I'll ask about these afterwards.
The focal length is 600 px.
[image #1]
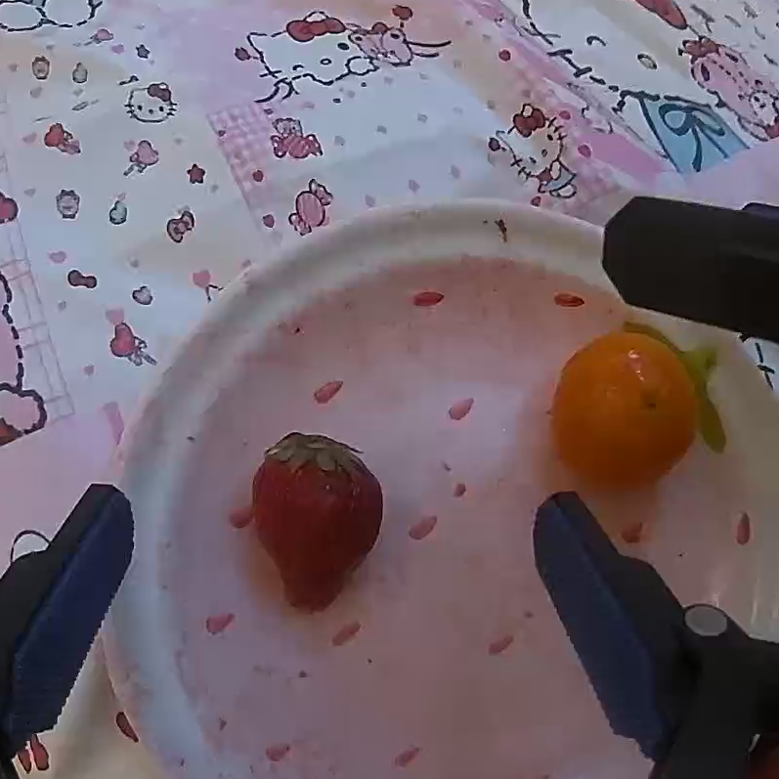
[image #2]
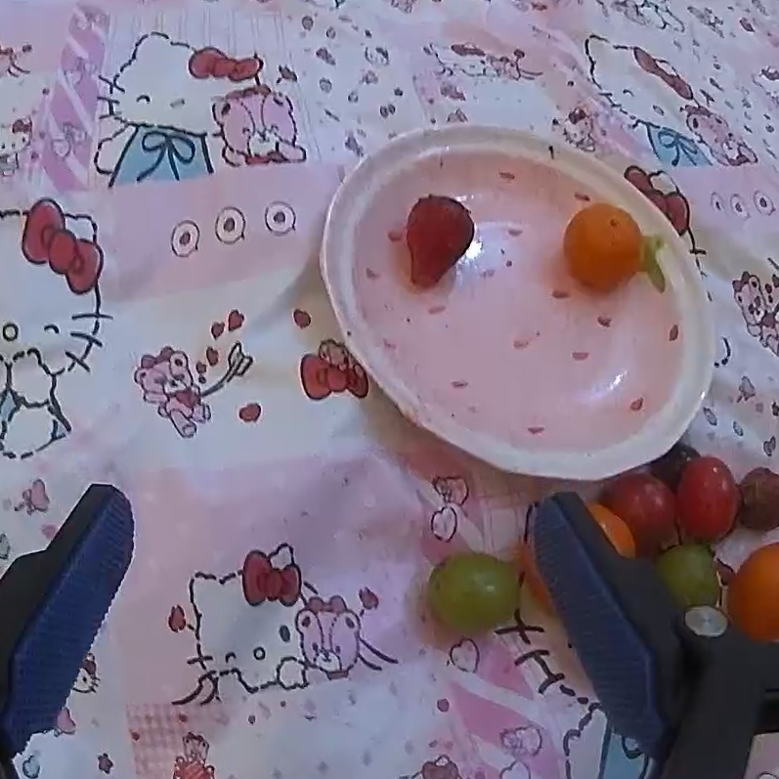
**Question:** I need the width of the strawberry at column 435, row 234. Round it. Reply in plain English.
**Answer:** I'd put it at 3 cm.

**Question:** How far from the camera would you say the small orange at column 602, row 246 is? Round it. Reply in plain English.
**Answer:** About 27 cm.

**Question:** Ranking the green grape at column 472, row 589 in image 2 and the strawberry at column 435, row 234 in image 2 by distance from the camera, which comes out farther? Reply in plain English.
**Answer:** The strawberry is further.

